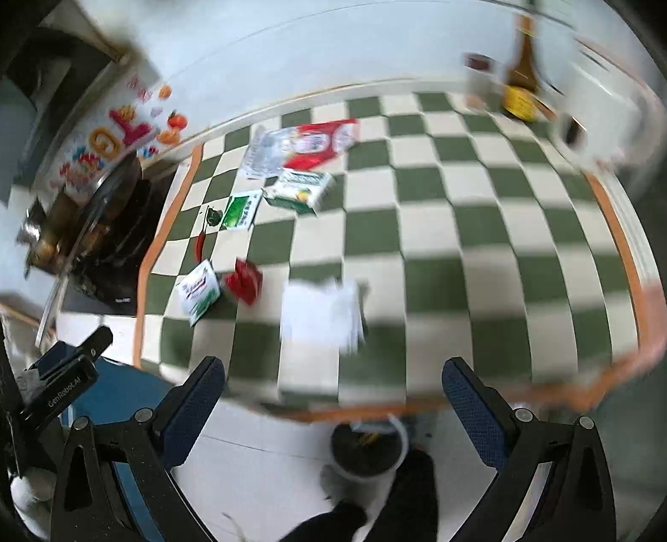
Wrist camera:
What's the z-distance of the white-and-green sachet at (x=198, y=293) from the camera?
38.4 cm.
If you stretched a string from the white tissue at (x=322, y=314) straight to the red packet at (x=318, y=143), how long would it be?
33.3 cm.
I'd like the distance from the camera to the green-and-white pack at (x=300, y=189).
40.5 cm.
Of the dark-lined bin at (x=368, y=451) and pixel (x=214, y=232), which has the smaller depth?
Pixel (x=214, y=232).
Distance of the yellow label at (x=520, y=104) from camera < 70 cm?
Yes.
What's the distance to the red packet at (x=318, y=143) from the camera position?
46.4 cm.
